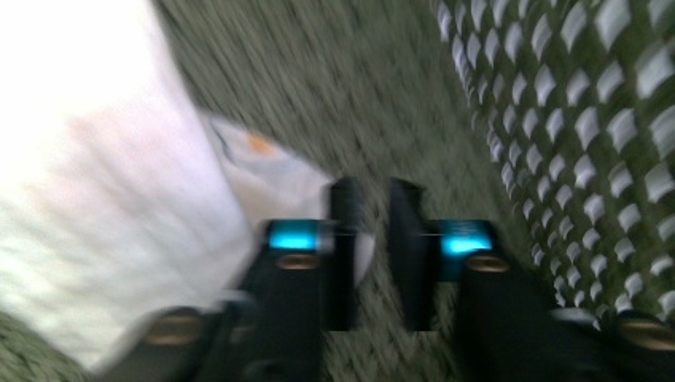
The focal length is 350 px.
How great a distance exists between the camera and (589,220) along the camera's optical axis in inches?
4.19

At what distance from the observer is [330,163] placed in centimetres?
12.5

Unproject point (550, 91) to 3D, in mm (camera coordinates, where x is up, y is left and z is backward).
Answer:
(27, -58, -94)

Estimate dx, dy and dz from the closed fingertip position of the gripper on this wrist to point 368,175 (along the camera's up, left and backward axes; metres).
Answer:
(0.013, -0.002, -0.015)

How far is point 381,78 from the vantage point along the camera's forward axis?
12.2 cm

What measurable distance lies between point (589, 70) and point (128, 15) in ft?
0.414

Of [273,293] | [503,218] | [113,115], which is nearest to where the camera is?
[273,293]

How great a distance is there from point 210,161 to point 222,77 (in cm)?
2.8

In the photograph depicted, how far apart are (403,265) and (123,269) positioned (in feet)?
0.313

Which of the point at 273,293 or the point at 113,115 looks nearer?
the point at 273,293

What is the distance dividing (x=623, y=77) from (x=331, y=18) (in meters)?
0.082

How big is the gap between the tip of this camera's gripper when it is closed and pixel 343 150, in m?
0.026

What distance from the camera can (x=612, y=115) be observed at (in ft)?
0.264

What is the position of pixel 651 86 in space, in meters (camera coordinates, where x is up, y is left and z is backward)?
(0.021, -0.063, -0.069)

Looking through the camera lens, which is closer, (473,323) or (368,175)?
(473,323)

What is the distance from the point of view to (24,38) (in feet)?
0.325

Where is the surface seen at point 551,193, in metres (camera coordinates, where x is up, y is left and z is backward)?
(-0.001, -0.073, -0.117)

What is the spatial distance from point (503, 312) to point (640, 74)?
57 mm

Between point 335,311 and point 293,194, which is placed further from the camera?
point 293,194

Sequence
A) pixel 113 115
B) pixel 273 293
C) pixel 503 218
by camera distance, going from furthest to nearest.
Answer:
pixel 503 218 → pixel 113 115 → pixel 273 293

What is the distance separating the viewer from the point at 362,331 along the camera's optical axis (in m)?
0.144

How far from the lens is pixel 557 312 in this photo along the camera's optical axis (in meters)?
0.058

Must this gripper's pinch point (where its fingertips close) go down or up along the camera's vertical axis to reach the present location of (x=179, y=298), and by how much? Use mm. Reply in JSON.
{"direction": "down", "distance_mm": 27}

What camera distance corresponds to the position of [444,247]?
7.7 cm

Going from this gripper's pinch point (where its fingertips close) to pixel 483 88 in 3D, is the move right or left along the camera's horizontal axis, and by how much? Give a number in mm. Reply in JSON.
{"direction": "right", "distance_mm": 41}

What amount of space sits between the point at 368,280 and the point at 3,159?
0.127 meters

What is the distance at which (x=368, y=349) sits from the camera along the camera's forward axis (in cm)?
14.6
